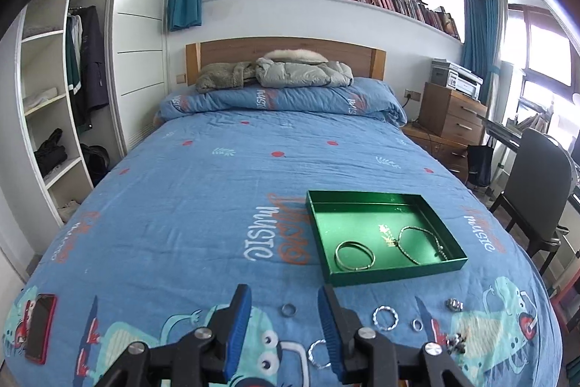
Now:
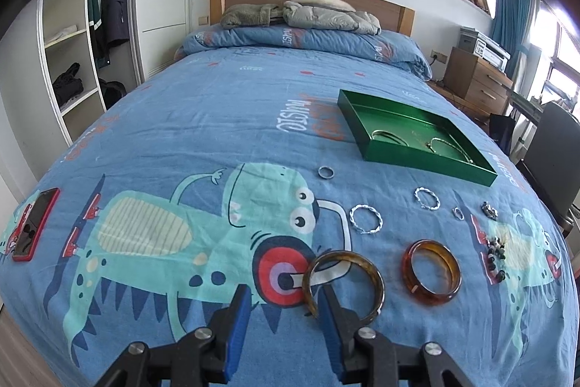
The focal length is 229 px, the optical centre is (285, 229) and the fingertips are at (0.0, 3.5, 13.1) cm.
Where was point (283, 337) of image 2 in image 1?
out of view
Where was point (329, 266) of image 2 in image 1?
out of view
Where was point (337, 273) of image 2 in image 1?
out of view
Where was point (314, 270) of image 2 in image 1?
out of view
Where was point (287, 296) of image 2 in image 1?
out of view
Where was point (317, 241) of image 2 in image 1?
[281, 379]
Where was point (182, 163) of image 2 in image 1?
[163, 300]
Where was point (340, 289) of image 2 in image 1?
out of view
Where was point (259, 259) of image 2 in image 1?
out of view
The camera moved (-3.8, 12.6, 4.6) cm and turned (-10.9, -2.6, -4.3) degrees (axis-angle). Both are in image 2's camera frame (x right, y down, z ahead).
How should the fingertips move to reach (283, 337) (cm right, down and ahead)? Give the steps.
Same point in image 1: out of view, so can't triangulate
Estimated depth: about 17.1 cm
Right of the camera: about -0.1 cm
Down from the camera: about 8.7 cm
Offset = (right, down, depth) - fingertips = (-0.1, 8.7, 17.1) - (0.0, 3.5, 13.1) = (-0.1, 5.2, 4.0) cm
Between the fingers? no
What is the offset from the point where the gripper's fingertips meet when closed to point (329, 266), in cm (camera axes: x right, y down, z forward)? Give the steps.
Same point in image 1: out of view, so can't triangulate
Estimated depth: about 21.0 cm
Right of the camera: about 4.2 cm
Down from the camera: about 3.4 cm
Offset = (right, down, depth) - fingertips = (4.2, 3.4, 21.0) - (0.0, 3.5, 13.1) = (4.2, -0.1, 7.9) cm
Between the fingers? no
